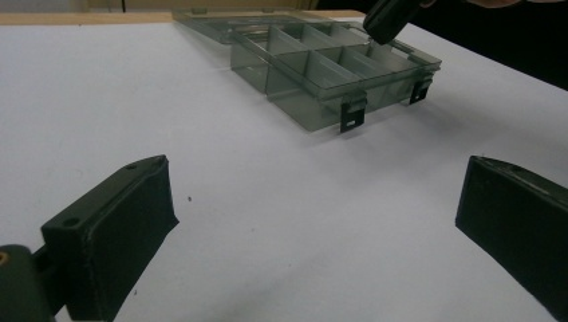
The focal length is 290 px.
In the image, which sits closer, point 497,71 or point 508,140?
point 508,140

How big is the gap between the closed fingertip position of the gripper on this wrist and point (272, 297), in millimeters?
71

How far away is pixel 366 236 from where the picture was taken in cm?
17.6

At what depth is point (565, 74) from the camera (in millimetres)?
660

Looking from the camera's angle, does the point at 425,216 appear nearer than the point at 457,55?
Yes

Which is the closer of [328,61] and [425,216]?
[425,216]

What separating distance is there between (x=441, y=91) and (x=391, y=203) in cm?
24.0

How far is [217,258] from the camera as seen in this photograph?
0.149 m

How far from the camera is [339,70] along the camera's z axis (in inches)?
10.01

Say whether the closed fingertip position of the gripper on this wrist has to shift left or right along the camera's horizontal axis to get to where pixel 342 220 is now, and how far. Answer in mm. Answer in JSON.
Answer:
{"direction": "right", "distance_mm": 27}

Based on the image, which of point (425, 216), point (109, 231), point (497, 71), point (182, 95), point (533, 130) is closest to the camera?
point (109, 231)

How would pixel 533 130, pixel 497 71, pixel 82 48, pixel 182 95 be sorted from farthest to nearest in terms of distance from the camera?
pixel 497 71
pixel 533 130
pixel 82 48
pixel 182 95

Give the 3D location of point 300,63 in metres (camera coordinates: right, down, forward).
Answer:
(0.016, -0.092, 0.273)

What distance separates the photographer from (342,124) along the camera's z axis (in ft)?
0.787

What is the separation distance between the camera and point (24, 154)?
0.174 metres

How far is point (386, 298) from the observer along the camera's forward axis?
0.490 feet

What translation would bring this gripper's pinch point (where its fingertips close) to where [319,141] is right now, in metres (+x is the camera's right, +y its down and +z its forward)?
(0.020, -0.018, 0.128)

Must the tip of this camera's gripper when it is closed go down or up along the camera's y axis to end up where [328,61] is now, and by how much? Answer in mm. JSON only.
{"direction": "up", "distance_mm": 91}

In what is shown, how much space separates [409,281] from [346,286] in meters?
0.038

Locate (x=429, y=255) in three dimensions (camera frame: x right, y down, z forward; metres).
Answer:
(0.088, 0.057, 0.174)

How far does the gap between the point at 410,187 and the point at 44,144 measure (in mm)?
252

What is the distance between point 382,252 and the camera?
0.170 metres

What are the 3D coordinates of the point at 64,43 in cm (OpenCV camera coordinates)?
(-21.3, -11.4, 28.1)

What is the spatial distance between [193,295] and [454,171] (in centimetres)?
22.4

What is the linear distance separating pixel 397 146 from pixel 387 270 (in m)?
0.127

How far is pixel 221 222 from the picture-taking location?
0.543 ft

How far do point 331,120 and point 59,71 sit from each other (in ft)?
0.772
